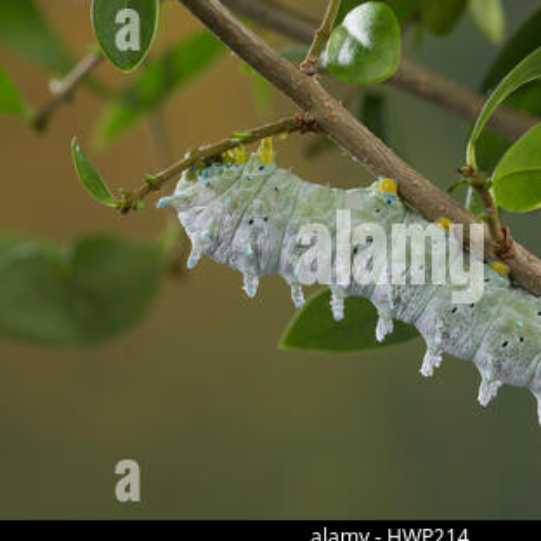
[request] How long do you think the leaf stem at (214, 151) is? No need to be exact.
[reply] Roughly 0.03 m.
